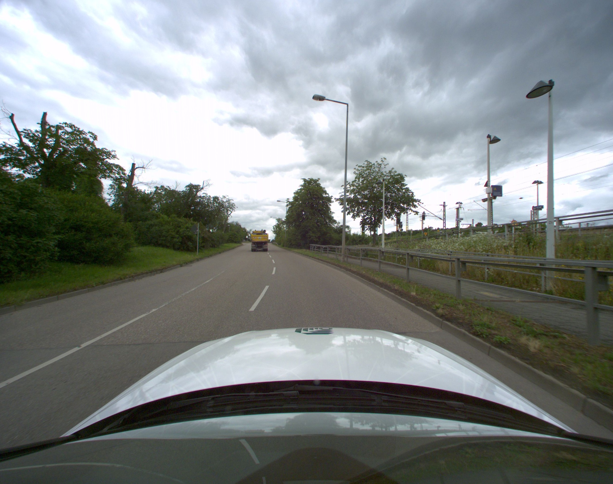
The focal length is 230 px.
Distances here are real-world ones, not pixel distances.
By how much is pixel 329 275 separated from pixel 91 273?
31.3 ft

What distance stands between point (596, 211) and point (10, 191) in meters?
18.6

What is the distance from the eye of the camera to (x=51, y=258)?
26.1 feet

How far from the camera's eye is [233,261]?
19364 millimetres

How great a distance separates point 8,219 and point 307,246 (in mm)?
31432

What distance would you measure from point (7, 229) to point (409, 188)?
917 inches

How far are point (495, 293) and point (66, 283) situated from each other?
13.0 m

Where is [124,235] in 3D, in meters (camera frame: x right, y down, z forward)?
(-10.12, -0.30, 12.48)

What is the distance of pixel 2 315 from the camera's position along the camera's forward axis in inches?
211

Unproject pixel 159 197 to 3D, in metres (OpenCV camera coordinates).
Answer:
(-31.05, -8.74, 47.04)

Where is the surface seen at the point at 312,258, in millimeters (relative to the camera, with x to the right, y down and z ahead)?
(151, 1518, 19679)

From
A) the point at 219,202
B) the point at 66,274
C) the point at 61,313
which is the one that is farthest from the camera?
the point at 219,202

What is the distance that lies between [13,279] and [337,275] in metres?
10.8

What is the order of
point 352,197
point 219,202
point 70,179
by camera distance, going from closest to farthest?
1. point 70,179
2. point 352,197
3. point 219,202

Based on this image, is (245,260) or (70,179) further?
(245,260)

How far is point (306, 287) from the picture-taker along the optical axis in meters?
7.94

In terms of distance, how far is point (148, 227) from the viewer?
67.6ft

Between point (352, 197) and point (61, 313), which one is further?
point (352, 197)

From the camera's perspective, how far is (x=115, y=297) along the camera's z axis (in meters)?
6.91

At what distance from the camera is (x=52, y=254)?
762cm

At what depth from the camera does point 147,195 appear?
40.1m

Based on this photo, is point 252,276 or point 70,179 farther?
point 70,179

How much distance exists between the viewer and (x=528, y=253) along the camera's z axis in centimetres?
749
